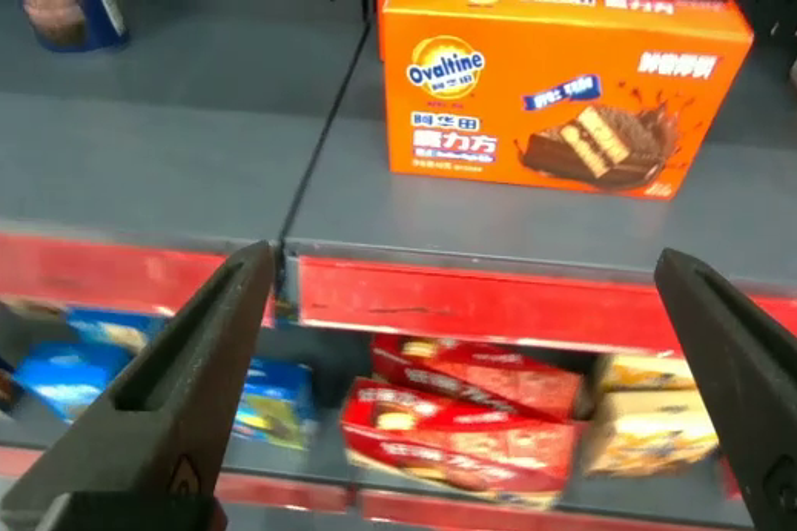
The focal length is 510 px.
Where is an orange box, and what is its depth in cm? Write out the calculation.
Pixel: (555, 92)
Endpoints: (387, 99), (722, 99)
Size in pixels = 722 - 387 = 335 px
Physical size ≈ 16.7 cm
Depth = focal length · physical size / size in pixels = 510 · 16.7 / 335 = 25.4 cm
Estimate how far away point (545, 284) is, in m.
0.254
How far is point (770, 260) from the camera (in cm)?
26.5
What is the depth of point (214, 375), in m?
0.088
